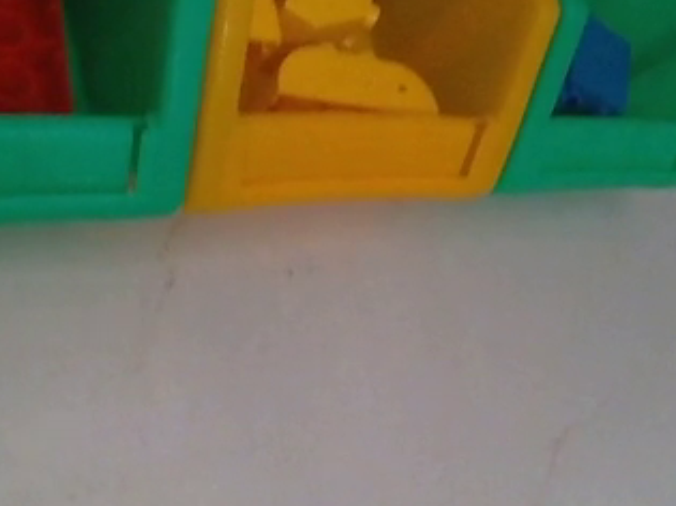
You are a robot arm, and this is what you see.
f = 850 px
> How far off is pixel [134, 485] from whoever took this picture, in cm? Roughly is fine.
about 23 centimetres
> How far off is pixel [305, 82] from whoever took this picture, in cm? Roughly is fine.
about 27 centimetres
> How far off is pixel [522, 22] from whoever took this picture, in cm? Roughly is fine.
about 28 centimetres
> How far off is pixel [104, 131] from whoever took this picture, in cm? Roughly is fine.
about 22 centimetres
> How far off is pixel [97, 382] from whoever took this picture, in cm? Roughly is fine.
about 24 centimetres
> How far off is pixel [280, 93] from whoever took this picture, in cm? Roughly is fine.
about 27 centimetres
